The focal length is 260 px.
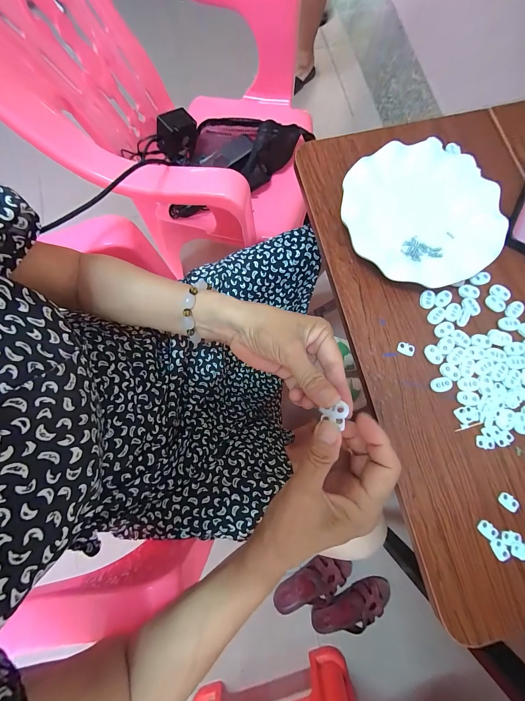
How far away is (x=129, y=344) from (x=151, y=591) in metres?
0.31

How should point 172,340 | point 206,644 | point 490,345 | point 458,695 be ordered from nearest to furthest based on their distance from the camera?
point 206,644 < point 490,345 < point 172,340 < point 458,695

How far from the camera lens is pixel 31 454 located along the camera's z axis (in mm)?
181

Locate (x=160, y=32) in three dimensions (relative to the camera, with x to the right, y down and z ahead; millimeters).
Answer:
(-230, -715, 585)

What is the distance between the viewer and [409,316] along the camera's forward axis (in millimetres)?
308

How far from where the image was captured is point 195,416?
1.339ft

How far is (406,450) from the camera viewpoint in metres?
0.28

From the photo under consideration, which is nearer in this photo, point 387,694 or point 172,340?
point 172,340

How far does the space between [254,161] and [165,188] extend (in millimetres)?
261

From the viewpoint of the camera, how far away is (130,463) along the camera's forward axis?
12.31 inches

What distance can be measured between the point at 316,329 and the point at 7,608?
270mm

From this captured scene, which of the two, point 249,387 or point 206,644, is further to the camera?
point 249,387

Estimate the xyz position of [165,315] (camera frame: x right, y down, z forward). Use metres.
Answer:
(-0.100, -0.036, 0.269)

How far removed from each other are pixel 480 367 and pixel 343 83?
1472 mm

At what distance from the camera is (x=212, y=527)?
0.35 m

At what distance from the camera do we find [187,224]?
574mm

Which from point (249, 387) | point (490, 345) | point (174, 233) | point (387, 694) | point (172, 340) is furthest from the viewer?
point (387, 694)

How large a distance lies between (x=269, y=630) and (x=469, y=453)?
2.834 ft

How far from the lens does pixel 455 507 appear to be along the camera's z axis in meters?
0.27

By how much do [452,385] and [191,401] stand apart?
1.121 ft

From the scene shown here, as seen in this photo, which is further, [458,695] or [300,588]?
[458,695]

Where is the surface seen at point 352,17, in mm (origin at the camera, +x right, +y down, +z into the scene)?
(432, -1599, 1250)

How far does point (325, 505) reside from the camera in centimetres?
19.5
